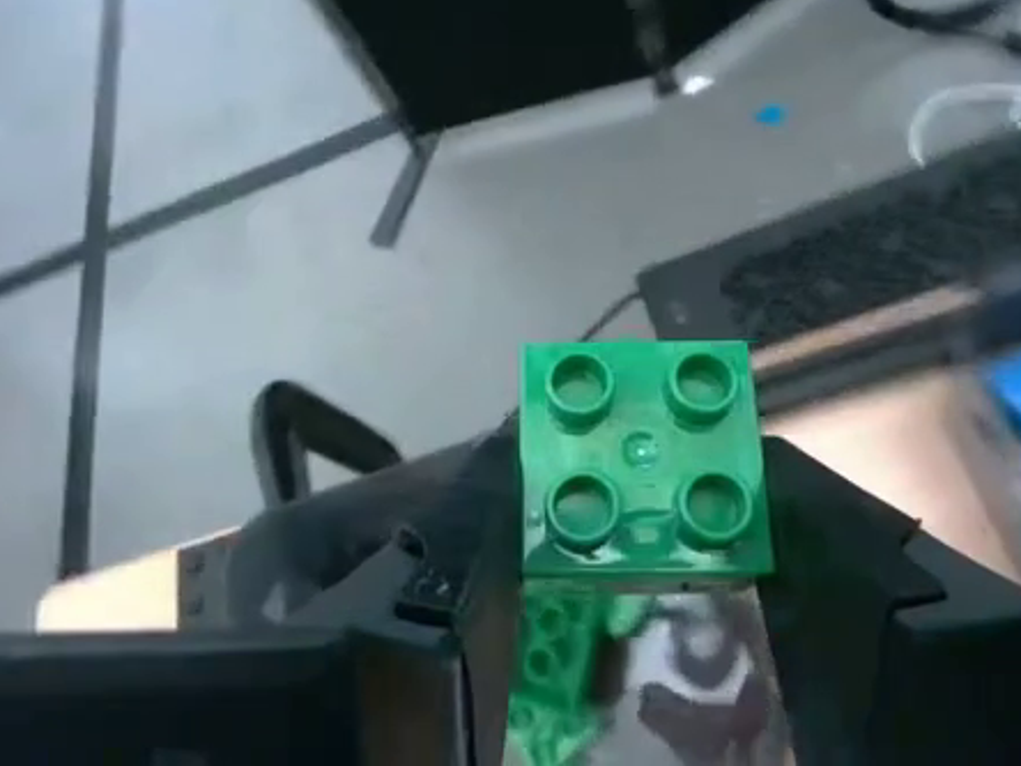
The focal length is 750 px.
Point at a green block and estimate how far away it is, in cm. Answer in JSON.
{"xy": [640, 422], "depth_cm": 9.9}
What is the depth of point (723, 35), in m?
1.422
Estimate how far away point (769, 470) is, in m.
0.094
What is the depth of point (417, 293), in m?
1.435
